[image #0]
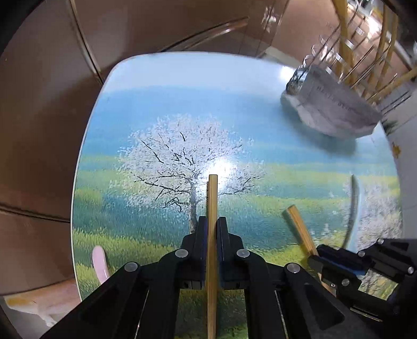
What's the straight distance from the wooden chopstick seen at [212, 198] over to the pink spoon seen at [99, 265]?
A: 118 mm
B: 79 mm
A
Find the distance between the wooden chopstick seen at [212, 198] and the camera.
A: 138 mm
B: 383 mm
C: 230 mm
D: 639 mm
A
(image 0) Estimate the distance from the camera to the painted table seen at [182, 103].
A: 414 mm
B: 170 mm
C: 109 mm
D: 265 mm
B
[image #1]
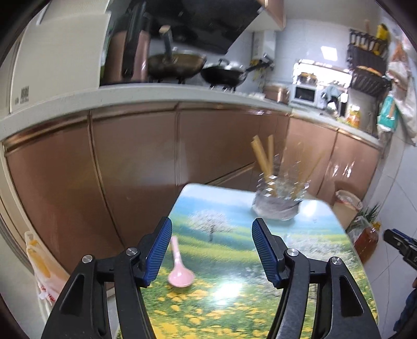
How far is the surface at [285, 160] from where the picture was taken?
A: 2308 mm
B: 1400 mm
B
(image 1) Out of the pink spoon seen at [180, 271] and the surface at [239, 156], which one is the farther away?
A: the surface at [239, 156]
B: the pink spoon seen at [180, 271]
A
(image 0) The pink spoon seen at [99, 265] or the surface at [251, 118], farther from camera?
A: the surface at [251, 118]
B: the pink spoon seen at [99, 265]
A
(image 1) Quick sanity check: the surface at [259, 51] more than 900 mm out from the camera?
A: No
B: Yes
B
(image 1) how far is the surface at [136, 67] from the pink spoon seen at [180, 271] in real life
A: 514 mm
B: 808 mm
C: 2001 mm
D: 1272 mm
A
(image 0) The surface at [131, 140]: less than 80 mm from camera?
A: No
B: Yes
A
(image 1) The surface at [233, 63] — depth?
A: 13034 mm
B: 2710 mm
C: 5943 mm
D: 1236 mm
D
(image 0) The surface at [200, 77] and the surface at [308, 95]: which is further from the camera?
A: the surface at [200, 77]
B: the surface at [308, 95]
A
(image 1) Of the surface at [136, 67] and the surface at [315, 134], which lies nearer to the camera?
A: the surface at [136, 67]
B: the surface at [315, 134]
A
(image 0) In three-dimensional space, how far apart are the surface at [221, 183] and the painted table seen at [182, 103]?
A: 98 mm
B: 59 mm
A
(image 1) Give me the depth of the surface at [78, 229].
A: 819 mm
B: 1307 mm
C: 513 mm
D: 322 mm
D
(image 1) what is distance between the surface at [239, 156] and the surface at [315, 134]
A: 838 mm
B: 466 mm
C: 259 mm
A
